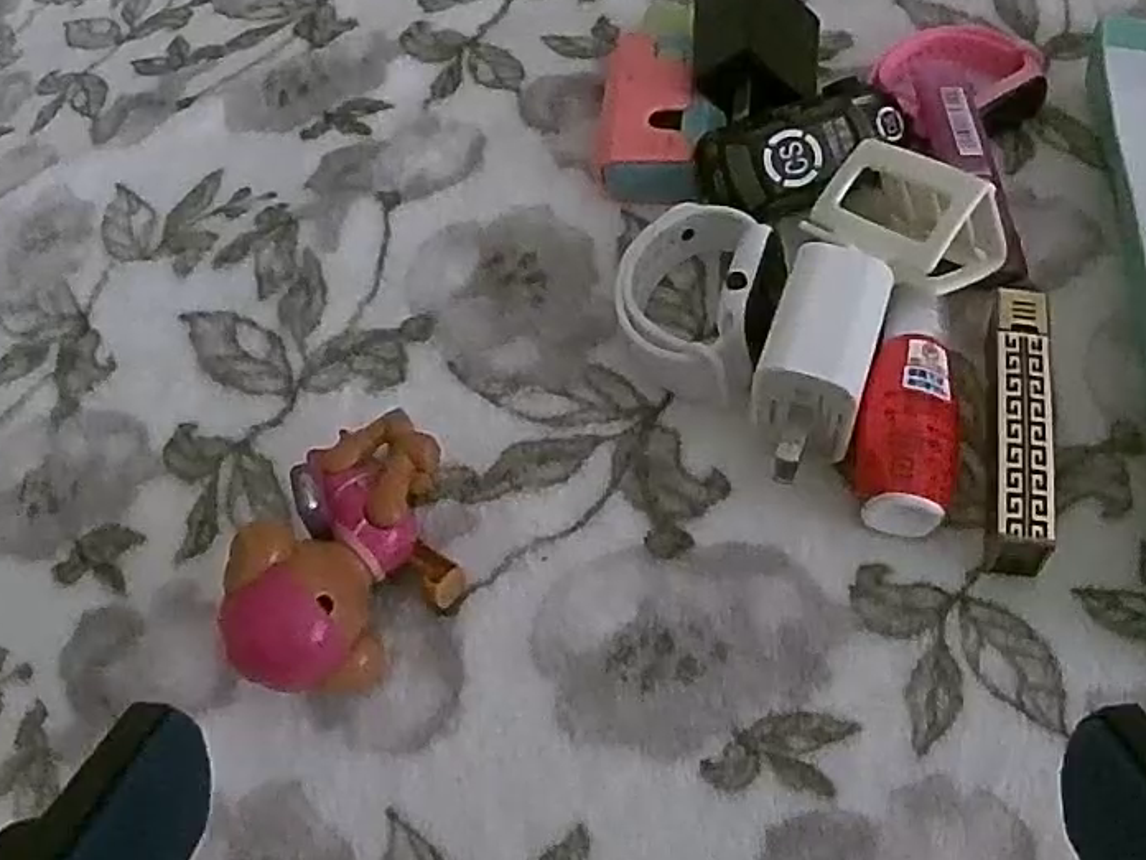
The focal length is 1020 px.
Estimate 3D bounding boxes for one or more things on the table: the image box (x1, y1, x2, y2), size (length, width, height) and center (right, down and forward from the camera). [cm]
pink brown toy doll: [219, 410, 468, 692]; [7.9, 4.9, 3.5]; [-5.4, 3.4, 25.6] cm
black gold patterned box: [983, 287, 1055, 577]; [8.0, 1.7, 1.9]; [11.9, 0.0, 25.5] cm

